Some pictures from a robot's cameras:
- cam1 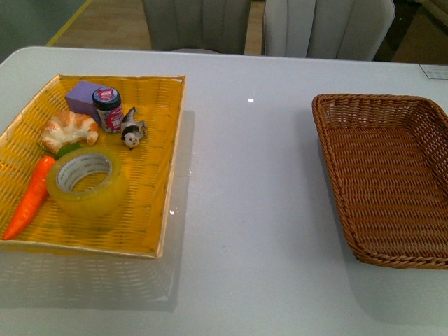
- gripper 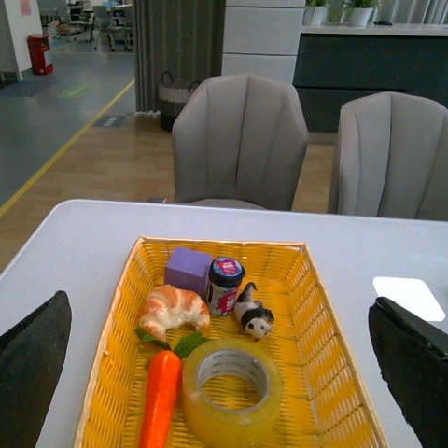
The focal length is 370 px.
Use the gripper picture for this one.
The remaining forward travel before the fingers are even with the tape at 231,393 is 21.0 cm.
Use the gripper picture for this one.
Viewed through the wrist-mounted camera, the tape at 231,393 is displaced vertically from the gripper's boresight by 32.4 cm down.
